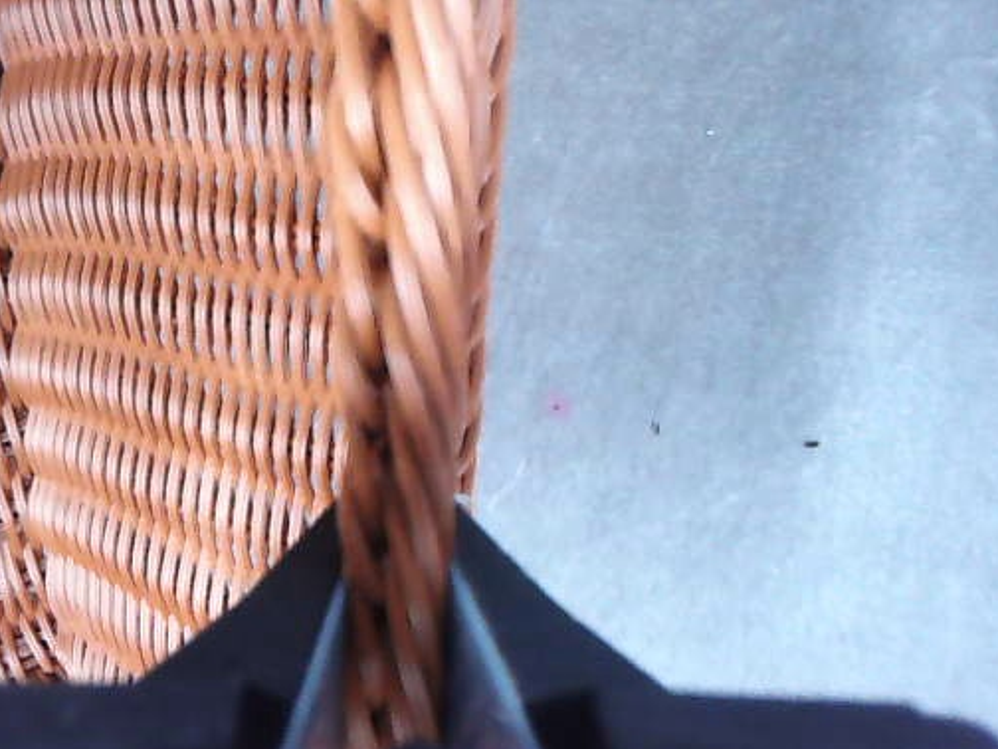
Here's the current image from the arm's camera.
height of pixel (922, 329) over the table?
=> 0.000 meters
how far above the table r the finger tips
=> 0.223 meters
